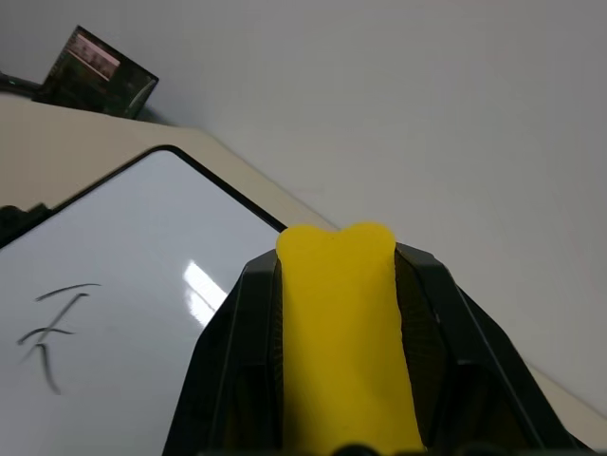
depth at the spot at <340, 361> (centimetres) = 8.4
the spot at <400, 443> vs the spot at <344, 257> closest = spot at <400, 443>
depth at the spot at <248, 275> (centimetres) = 8.2
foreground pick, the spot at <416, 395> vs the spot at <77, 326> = spot at <416, 395>
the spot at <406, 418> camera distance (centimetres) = 7.7
